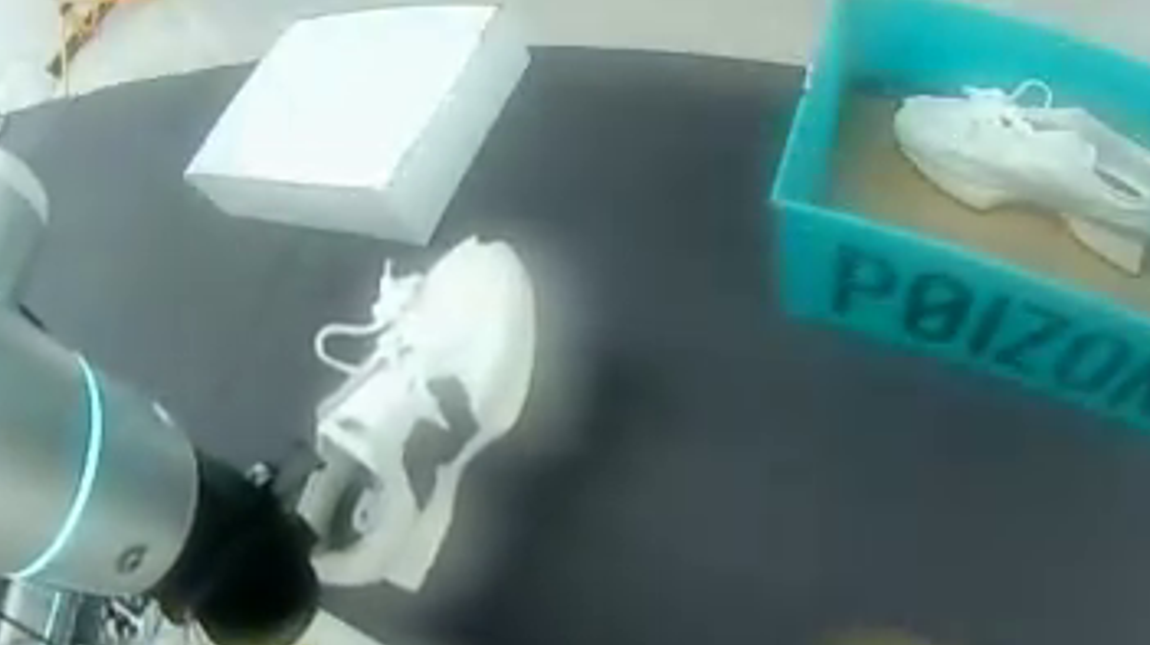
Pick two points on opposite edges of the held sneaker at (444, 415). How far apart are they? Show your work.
Physical size: about 14.5 cm
Edges: (321, 401), (516, 424)
Size in pixels = sqrt((516 - 321)^2 + (424 - 401)^2) = 196 px
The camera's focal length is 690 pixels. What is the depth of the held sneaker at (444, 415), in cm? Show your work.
Depth = focal length * physical size / size in pixels = 690 * 14.5 / 196 = 51.0 cm
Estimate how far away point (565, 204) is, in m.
0.690
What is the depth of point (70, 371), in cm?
20.7
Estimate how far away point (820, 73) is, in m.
0.506
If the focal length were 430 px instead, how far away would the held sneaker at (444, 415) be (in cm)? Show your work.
Depth = focal length * physical size / size in pixels = 430 * 14.5 / 196 = 31.8 cm
